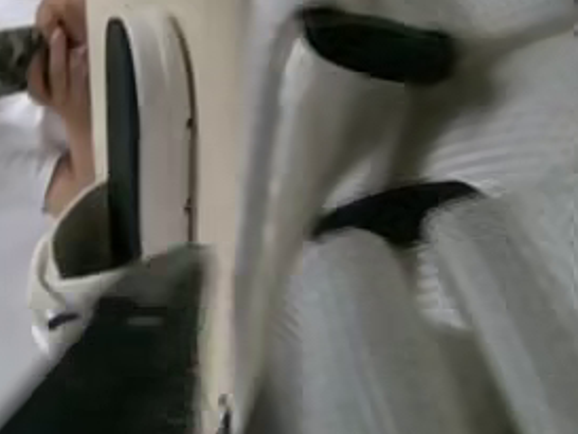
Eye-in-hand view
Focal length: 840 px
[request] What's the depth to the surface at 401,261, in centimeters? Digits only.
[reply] 7.6
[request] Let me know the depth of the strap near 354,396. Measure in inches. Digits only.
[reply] 2.6
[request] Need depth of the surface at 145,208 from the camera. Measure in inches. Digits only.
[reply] 14.8
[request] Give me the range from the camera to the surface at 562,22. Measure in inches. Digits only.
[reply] 3.3
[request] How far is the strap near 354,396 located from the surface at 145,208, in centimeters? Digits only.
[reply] 31.6
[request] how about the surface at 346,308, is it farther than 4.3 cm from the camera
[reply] yes
